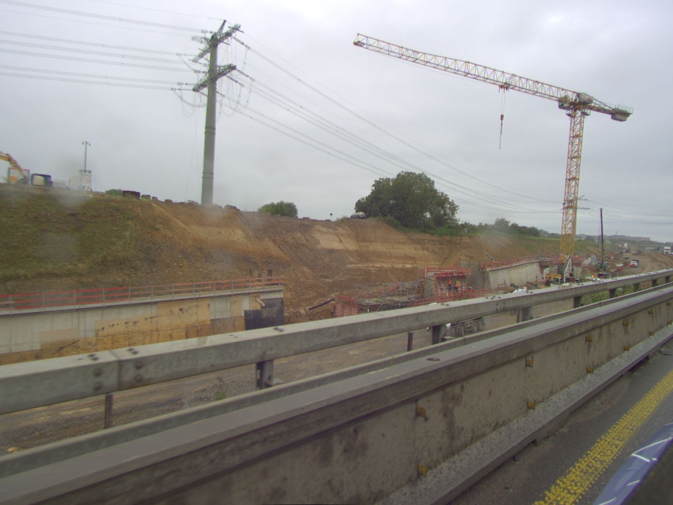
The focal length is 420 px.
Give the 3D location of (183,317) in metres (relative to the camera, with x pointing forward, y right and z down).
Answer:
(37.48, -14.08, 5.69)

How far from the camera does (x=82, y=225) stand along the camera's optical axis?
41.0m

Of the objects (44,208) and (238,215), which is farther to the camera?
(238,215)

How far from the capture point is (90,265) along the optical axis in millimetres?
36923

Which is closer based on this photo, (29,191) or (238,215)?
(29,191)

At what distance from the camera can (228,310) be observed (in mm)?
40692

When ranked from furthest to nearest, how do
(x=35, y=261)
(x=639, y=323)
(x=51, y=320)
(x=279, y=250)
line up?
(x=279, y=250) > (x=35, y=261) > (x=51, y=320) > (x=639, y=323)

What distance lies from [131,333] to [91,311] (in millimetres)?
3660

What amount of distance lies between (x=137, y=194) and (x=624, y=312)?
188 ft

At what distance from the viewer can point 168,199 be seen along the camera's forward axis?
202 ft

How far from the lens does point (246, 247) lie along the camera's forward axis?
64.0 m

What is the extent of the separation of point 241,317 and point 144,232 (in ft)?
47.5

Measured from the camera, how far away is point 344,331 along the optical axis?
5272 centimetres

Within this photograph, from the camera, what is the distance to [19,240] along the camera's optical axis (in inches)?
1413

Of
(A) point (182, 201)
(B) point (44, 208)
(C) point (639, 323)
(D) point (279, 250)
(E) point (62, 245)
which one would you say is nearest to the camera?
(C) point (639, 323)

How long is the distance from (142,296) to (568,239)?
75.0 m

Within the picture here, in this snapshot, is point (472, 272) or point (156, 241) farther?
point (472, 272)

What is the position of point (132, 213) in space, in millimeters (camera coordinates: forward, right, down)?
(46575, -23504, -4253)

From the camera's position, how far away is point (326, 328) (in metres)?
53.6

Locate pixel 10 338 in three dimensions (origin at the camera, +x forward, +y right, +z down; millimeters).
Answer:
(28805, -23596, 5961)

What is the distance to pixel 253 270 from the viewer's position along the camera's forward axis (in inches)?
1939

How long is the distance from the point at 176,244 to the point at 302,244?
1359 inches

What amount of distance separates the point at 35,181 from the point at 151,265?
21273 millimetres
